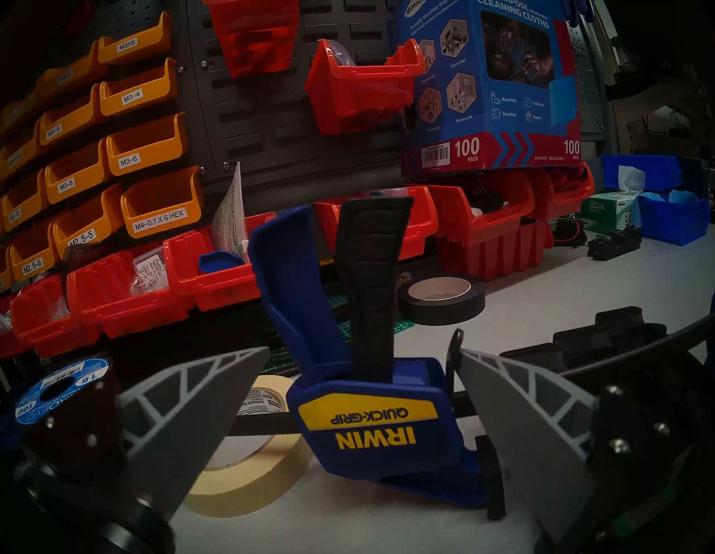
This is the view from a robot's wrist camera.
If I drew a straight line from the black tape roll at (440, 299) to the clamp at (367, 425), how long would it be?
(A) 23.7 cm
(B) 41.2 cm
A
With the cream tape roll at (247, 475) as zero, what's the depth of the point at (190, 198)?
(A) 20.8 cm
(B) 10.5 cm
A
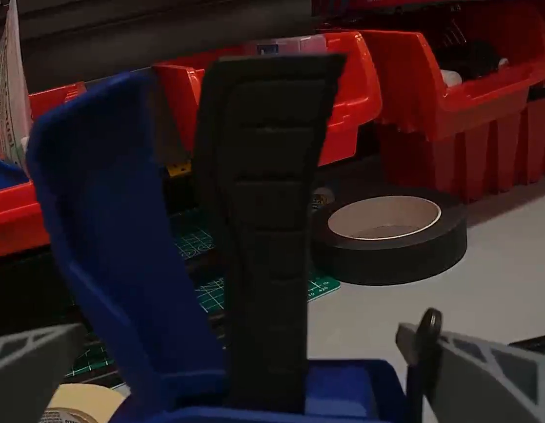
If I drew a straight line from the point at (184, 330) to the point at (294, 366), how long would it be in centimeters?
2.4 cm.
With the point at (250, 162) as zero, what's the depth of the point at (138, 28)?
(A) 16.9 cm
(B) 30.9 cm
B
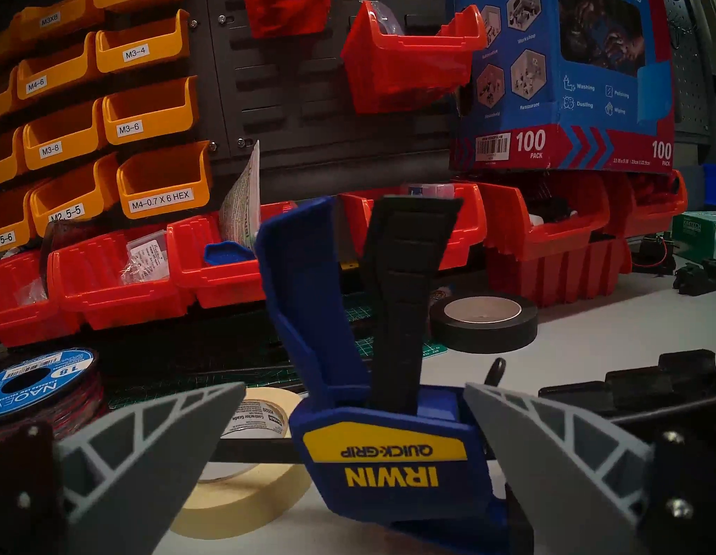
If I drew a straight line from the black tape roll at (484, 321) to the blue clamp at (392, 466), how long would it be?
(A) 24.2 cm
(B) 10.9 cm
(C) 16.3 cm
A
With the point at (433, 540) as zero, what's the depth of the point at (586, 231)?
(A) 32.9 cm
(B) 17.7 cm
(C) 9.5 cm
B
